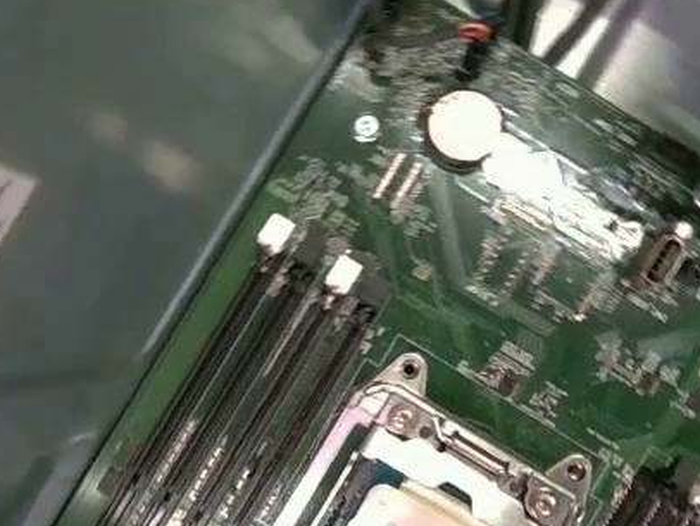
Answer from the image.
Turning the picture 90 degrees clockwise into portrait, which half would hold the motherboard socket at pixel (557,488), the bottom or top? bottom
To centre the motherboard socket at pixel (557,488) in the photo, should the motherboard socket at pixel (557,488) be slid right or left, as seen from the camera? left
